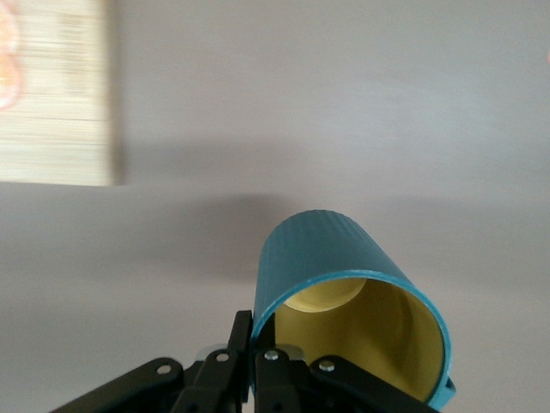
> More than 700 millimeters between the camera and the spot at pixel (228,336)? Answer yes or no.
No
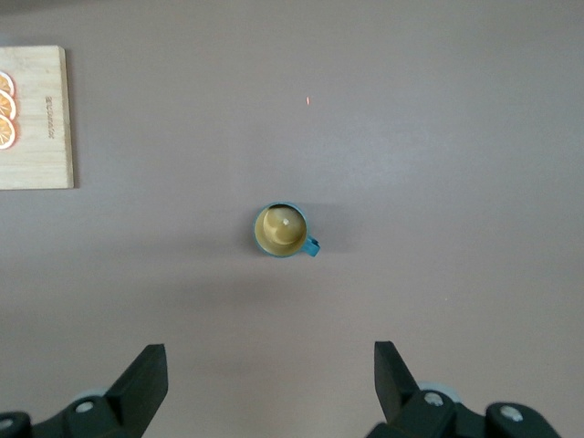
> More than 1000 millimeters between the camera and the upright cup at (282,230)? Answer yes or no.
No
